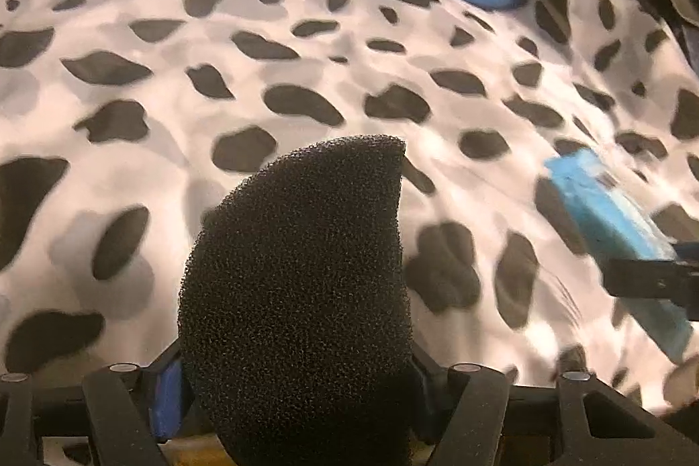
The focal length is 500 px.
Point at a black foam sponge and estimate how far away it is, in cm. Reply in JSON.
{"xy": [295, 334], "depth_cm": 11.0}
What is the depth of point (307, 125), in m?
0.419
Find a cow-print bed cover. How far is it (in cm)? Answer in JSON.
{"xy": [0, 152], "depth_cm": 31.0}
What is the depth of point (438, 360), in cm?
32.2
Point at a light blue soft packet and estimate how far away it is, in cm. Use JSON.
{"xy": [616, 228], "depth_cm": 22.3}
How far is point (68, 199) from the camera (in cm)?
30.2
